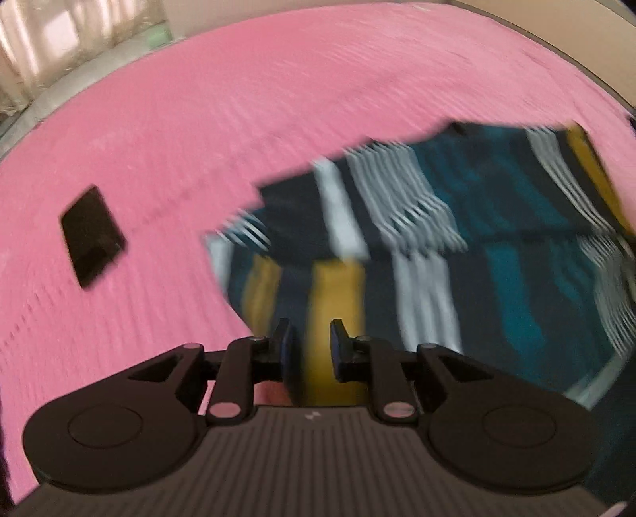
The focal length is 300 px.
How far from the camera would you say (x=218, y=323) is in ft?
0.64

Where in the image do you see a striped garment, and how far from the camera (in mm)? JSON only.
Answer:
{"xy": [457, 238], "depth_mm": 196}

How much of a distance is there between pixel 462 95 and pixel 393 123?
5.20 inches

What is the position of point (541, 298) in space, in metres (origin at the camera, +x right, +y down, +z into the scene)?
(0.164, 0.033, 0.159)

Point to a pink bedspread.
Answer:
[239,120]

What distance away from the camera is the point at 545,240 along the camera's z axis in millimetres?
181

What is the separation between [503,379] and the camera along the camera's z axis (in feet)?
0.20

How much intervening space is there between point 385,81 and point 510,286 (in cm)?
29.4

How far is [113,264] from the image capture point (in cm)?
23.5

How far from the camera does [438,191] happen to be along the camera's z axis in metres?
0.22

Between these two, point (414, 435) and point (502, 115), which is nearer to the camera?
point (414, 435)

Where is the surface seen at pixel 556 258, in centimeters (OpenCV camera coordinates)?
(19.3, 0.5, 17.1)

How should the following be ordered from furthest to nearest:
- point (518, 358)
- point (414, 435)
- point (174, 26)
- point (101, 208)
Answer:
point (174, 26) → point (101, 208) → point (518, 358) → point (414, 435)

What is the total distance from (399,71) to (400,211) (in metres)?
0.26

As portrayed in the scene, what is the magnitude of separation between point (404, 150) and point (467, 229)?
9.6cm

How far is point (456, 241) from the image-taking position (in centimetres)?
19.5

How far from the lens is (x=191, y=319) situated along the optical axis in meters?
0.20

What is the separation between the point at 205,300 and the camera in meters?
0.20

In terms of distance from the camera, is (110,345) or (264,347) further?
(110,345)
